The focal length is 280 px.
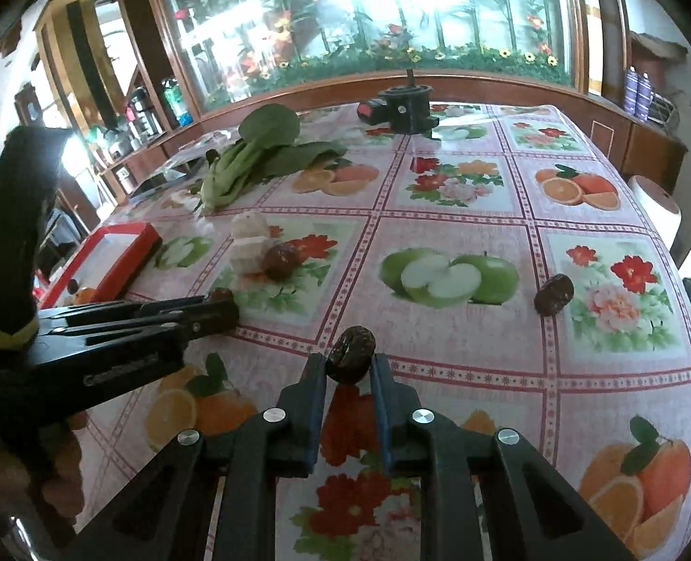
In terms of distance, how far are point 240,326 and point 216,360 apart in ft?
0.088

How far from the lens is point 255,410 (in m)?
0.130

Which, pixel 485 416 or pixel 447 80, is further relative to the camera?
pixel 447 80

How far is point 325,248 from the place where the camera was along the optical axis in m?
0.202

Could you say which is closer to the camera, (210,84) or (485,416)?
(485,416)

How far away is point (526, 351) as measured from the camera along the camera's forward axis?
118 mm

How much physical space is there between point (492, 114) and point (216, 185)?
392mm

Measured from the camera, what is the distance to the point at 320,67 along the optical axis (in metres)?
0.946

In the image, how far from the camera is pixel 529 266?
151 millimetres

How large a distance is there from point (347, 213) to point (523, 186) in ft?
0.517

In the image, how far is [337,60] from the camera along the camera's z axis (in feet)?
3.010

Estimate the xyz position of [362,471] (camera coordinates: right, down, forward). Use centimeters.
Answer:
(0.8, 8.3, 10.2)

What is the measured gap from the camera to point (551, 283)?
122 mm

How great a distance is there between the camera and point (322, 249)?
7.93 inches

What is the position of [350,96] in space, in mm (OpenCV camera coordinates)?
(22, -744, 966)

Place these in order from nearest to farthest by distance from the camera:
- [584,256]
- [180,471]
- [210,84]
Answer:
[180,471], [584,256], [210,84]

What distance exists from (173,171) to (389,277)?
475mm

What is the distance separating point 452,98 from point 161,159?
4.768ft

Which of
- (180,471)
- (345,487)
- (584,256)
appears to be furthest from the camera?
(584,256)

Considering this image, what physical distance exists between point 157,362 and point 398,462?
8.5 cm

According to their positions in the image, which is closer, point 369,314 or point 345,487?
point 345,487

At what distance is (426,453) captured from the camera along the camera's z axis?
0.064 meters

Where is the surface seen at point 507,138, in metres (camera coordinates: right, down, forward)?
(0.193, -0.172, 0.267)
